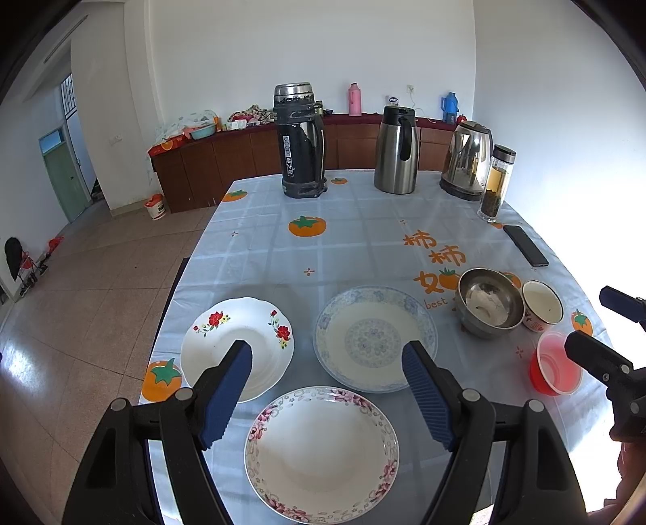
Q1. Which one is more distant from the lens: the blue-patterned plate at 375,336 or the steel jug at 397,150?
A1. the steel jug

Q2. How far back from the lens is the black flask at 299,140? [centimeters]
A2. approx. 56.9cm

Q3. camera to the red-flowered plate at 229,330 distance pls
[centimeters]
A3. approx. 37.7cm

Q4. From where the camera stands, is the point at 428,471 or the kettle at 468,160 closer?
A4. the point at 428,471

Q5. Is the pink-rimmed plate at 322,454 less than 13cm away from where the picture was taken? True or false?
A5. false

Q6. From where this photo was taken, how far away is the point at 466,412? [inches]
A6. approx. 2.7in

